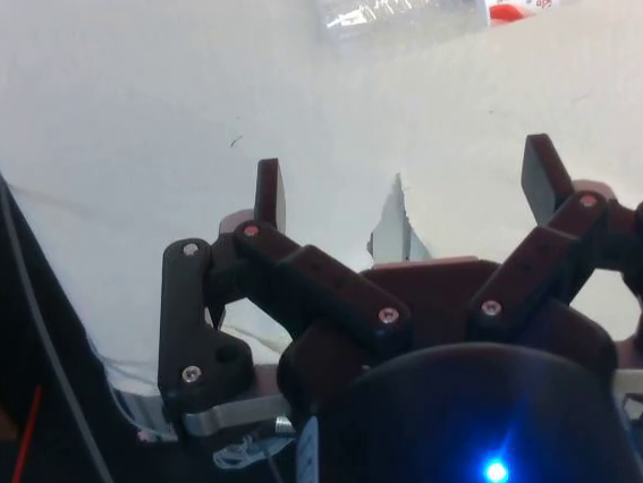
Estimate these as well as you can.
What's the 3D distance the point at column 44, row 474 to the point at column 488, row 143? No need to be exact.
Answer: roughly 87 cm
100 cm — is the point at column 615, row 107 closer than that to the camera? True or false?
Answer: true
From where this photo was taken, how far away is the point at column 488, row 143? No need to be exact.
Answer: roughly 63 cm
which is deeper the point at column 477, row 136 or the point at column 44, row 474
Answer: the point at column 44, row 474
Taking depth into account, what's the distance between the point at column 53, row 149 and the point at column 477, row 136? No need to be exact.
Answer: roughly 38 cm
So how far away from us is the point at column 445, row 110 in this picture? No need to be exact.
Answer: roughly 60 cm
